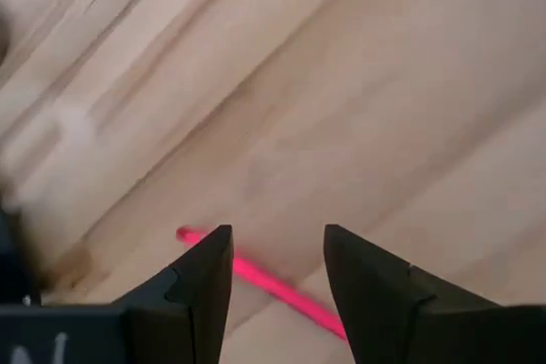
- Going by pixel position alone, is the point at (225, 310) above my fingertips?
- No.
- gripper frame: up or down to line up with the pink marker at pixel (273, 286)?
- Down.
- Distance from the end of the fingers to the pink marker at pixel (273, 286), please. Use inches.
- 4.9 in.
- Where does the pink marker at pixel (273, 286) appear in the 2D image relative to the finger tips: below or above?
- Below.
